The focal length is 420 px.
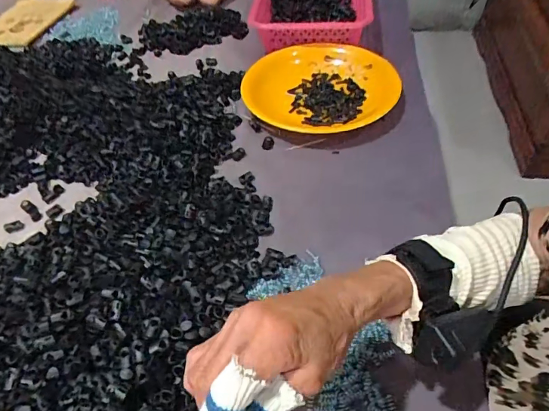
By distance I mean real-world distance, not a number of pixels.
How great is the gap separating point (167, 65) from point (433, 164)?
0.519 meters

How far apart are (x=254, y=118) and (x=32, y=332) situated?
402mm

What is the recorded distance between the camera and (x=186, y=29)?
0.880 metres

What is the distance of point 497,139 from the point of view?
1839 mm

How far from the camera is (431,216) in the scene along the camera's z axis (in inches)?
22.46

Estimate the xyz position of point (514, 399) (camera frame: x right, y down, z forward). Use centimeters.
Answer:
(20.1, 16.2, 34.8)

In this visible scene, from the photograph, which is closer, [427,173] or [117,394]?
[117,394]

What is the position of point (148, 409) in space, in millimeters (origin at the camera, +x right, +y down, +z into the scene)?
(-114, 185, 382)

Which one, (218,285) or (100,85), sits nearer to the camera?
(218,285)

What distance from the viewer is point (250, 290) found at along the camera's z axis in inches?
17.87

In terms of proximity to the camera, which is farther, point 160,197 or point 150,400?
point 160,197

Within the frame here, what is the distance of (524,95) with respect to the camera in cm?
117.5

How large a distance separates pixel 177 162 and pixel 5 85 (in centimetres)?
33.4

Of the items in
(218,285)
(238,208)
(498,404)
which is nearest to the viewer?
(498,404)

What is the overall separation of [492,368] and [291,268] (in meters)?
0.219

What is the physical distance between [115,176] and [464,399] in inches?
19.68

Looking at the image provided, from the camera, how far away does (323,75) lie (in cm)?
74.2

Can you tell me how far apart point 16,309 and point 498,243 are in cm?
45.0

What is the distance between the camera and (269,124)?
24.62 inches

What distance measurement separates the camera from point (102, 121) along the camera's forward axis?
2.079 ft

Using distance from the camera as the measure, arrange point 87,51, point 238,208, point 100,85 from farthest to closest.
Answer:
point 87,51 > point 100,85 > point 238,208

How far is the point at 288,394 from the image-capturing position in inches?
9.34

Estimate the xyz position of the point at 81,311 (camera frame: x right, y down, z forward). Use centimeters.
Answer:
(-19.1, 10.5, 42.0)
